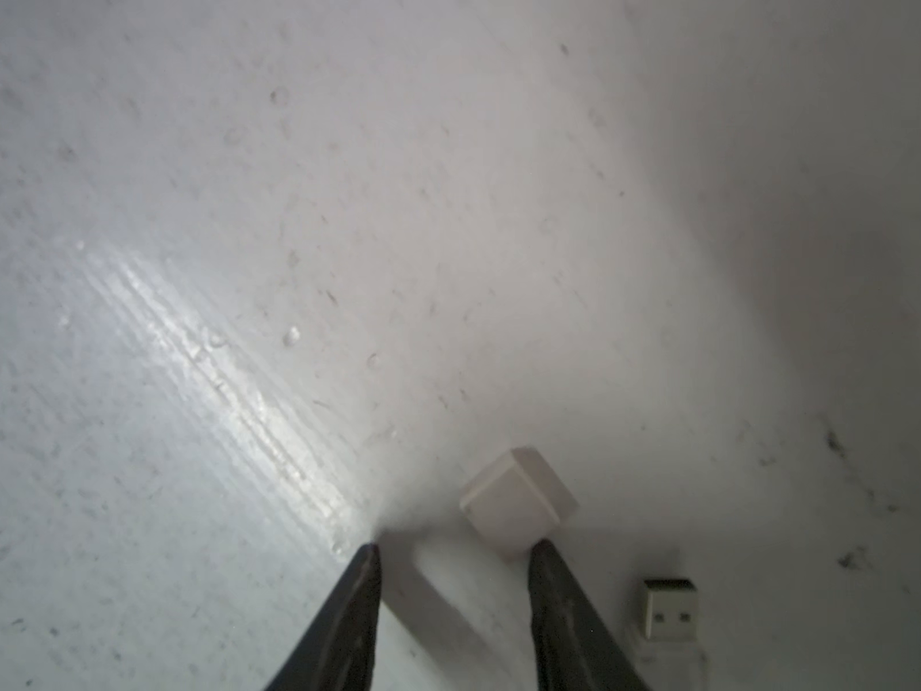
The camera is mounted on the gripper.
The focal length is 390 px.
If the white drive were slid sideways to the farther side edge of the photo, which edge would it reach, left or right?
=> Left.
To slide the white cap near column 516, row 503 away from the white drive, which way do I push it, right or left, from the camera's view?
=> Left.
